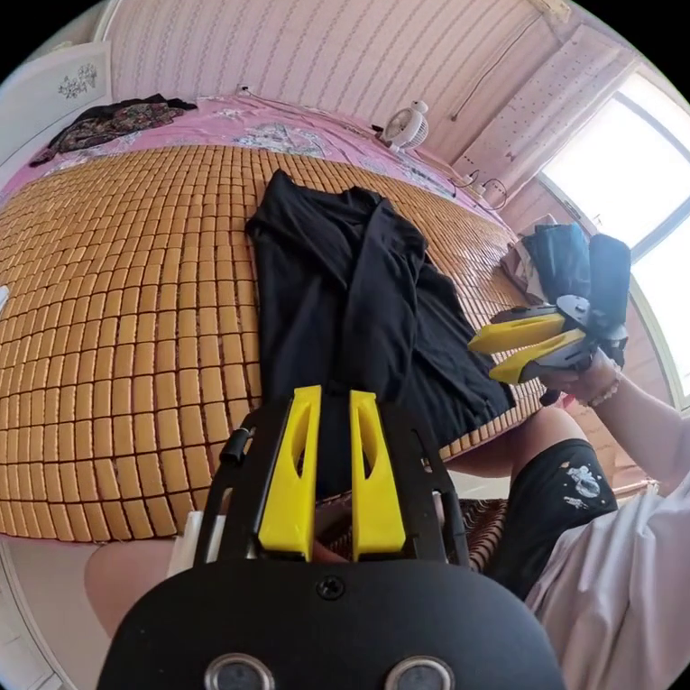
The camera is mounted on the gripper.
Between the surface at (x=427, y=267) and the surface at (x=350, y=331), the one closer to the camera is the surface at (x=350, y=331).
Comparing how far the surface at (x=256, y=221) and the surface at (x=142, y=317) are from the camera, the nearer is the surface at (x=142, y=317).
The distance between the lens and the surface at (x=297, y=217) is 393 mm.
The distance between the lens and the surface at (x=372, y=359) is 311 mm.
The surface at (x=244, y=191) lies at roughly 431 mm from the camera.
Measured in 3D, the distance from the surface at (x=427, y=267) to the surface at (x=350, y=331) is 259 mm.
